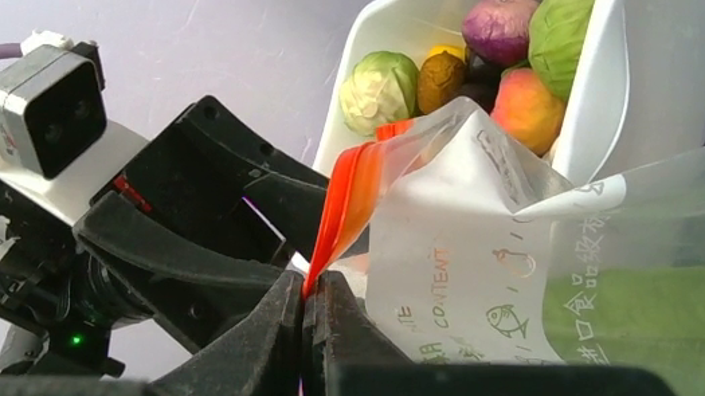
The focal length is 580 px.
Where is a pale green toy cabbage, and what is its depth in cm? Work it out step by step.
Position in the image: (379, 87)
Opposite edges: (341, 107), (418, 72)
Size in the image = sqrt((418 - 341)^2 + (107 - 72)^2) = 85 px
Physical size: about 9.2 cm
Distance from the camera = focal length * physical size / size in the image = 580 * 9.2 / 85 = 62.8 cm
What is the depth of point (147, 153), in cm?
26.4
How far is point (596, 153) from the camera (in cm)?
33.4
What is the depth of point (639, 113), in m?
0.355
